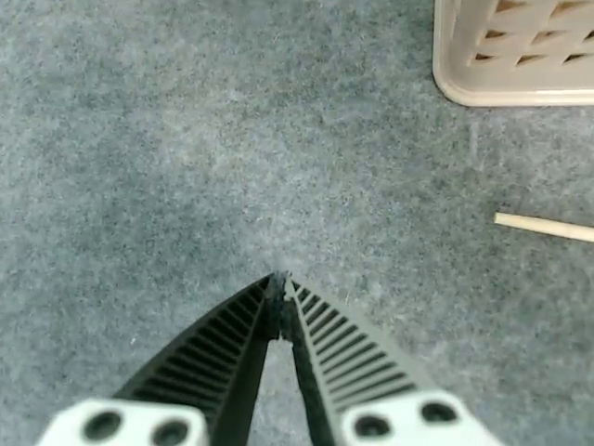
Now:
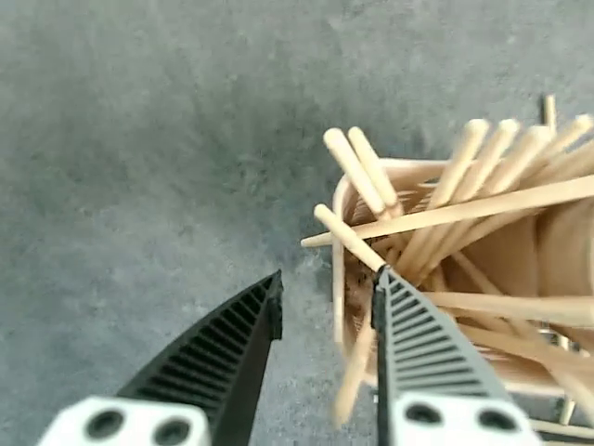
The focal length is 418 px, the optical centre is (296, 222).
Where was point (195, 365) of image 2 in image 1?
on the gripper
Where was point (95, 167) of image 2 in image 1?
out of view
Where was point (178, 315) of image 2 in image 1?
[205, 98]
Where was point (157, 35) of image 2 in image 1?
out of view
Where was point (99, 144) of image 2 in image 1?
out of view
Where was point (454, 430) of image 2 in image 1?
on the gripper
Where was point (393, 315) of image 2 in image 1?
on the gripper
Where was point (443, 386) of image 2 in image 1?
on the gripper
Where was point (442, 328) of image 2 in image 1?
on the gripper
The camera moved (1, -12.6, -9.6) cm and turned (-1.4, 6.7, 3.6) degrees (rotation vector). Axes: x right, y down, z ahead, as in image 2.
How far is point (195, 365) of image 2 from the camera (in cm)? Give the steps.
Match in image 1: it moves with the camera, so can't triangulate
Depth by eye ~ 9.2 cm
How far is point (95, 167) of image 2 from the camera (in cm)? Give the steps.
Match in image 1: out of view, so can't triangulate
Depth by eye ~ 30.8 cm
